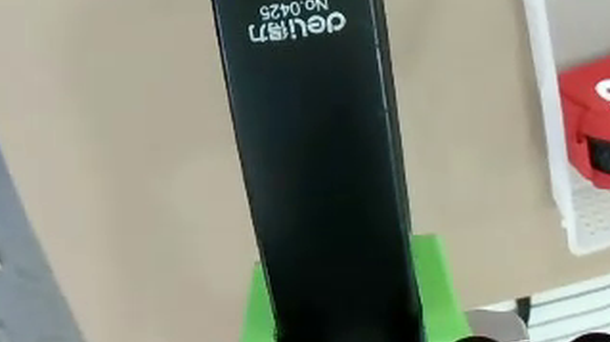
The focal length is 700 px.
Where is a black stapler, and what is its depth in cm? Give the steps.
Pixel: (318, 161)
Edges: (248, 192), (403, 172)
Span in pixels = sqrt((403 - 248)^2 + (192 - 172)^2) = 156 px
Real span: about 2.6 cm
Depth = focal length * real span / span in pixels = 700 * 2.6 / 156 = 11.7 cm
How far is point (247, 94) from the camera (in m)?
0.111
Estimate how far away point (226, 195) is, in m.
0.558
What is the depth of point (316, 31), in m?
0.107
